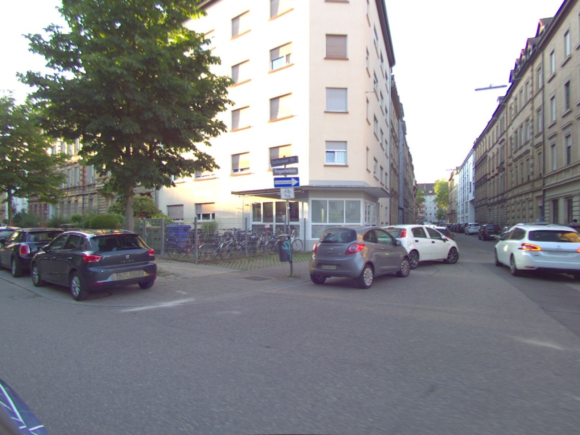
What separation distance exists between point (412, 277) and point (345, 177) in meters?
9.40

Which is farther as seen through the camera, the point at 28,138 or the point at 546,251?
the point at 28,138

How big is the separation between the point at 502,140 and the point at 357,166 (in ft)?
102

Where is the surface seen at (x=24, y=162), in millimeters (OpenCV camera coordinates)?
(-14106, -2857, 19353)

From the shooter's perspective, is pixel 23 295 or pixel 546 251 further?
pixel 546 251

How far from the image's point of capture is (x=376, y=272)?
8.95 meters

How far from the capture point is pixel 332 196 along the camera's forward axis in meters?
19.0

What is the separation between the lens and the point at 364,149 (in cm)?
1965

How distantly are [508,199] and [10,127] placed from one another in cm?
4388

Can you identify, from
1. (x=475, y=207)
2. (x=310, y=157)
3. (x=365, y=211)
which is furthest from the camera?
(x=475, y=207)

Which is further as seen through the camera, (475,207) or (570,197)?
(475,207)

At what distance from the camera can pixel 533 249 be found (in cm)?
932

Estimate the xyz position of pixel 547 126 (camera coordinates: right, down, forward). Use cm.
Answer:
(1917, -661, 2671)

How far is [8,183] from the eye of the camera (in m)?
20.0

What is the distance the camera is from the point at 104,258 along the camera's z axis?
7678 millimetres

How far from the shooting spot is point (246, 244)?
51.4 feet

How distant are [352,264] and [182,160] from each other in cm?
650

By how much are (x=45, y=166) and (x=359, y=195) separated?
55.5 feet

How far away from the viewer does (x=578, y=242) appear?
8.85m

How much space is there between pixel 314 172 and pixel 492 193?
40372 millimetres

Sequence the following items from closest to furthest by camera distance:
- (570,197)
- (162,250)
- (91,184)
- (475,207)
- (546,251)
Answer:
1. (546,251)
2. (162,250)
3. (570,197)
4. (91,184)
5. (475,207)

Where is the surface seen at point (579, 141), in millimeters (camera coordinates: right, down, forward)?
(17463, -4462, 21604)

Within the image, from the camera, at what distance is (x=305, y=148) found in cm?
1901
